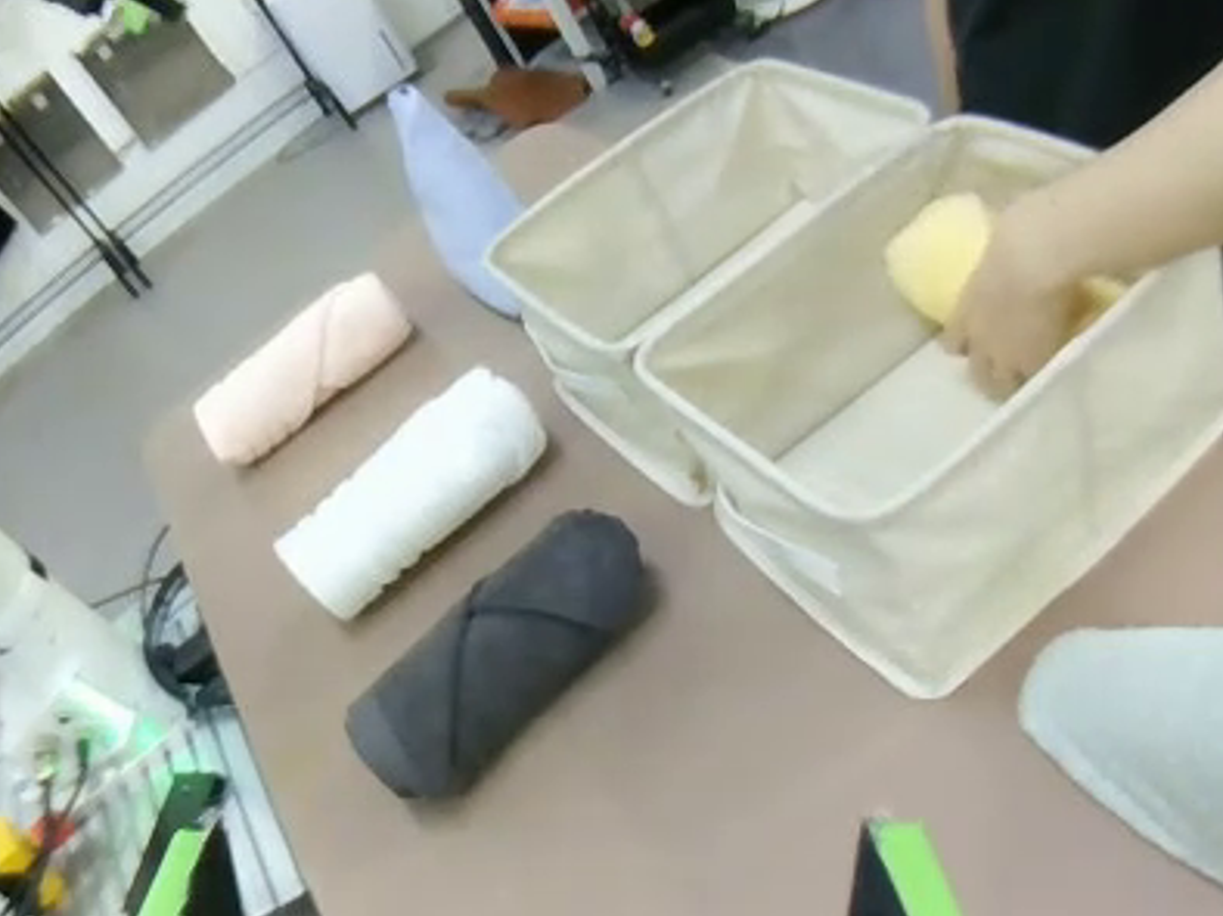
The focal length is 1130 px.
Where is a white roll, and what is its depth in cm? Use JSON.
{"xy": [470, 442], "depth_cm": 79.8}
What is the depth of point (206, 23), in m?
3.986
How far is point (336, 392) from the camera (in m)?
1.045
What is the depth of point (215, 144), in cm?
426.9
